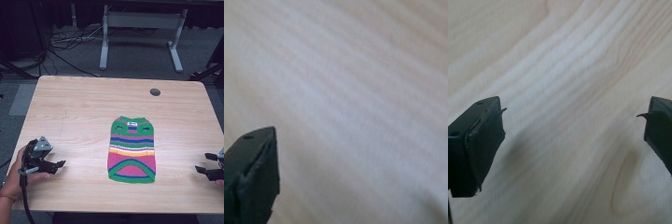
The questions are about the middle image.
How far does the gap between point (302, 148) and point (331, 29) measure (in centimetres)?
6.6

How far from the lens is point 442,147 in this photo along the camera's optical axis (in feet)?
0.43

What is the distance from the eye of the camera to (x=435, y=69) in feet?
0.50

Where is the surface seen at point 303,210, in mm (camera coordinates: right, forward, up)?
(-12, 121, -38)

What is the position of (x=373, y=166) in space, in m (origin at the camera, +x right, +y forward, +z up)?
(0.016, 0.129, -0.022)

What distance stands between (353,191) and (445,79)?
69 millimetres

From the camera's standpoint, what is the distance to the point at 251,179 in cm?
7.0

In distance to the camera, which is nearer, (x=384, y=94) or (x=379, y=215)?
(x=379, y=215)

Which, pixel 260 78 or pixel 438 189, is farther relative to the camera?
pixel 260 78

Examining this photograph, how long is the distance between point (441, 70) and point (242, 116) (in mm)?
95

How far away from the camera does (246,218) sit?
6.7 cm

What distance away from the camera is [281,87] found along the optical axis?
5.83 inches

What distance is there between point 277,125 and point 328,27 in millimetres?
60

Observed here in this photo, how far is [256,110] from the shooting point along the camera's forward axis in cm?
14.2

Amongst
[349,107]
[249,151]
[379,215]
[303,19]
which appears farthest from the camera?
[303,19]

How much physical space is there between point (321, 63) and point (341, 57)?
0.034 feet

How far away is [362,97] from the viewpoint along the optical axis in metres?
0.14

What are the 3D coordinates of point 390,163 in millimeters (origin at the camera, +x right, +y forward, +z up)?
(22, 129, -21)

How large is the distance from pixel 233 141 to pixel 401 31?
98 mm

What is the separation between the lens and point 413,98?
0.473 feet

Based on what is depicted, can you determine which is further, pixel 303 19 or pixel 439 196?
pixel 303 19

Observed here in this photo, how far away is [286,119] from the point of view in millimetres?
140

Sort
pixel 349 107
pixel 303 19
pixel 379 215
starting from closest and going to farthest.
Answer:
pixel 379 215, pixel 349 107, pixel 303 19
